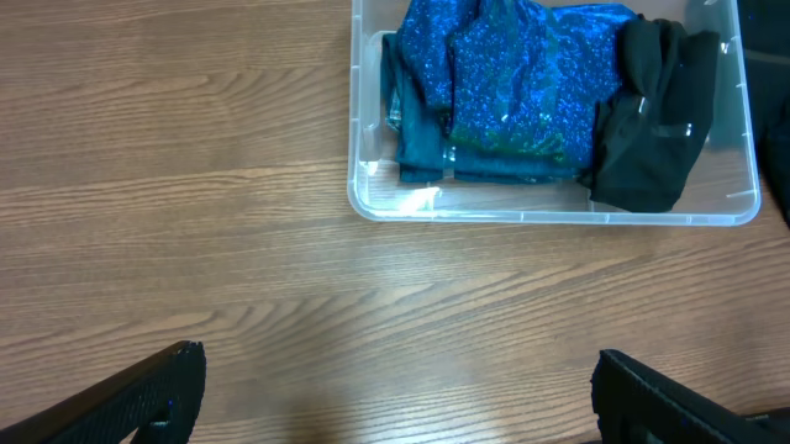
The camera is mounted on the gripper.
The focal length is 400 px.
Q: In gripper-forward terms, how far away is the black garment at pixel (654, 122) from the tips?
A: 33.7 cm.
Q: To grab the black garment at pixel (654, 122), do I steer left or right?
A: Right.
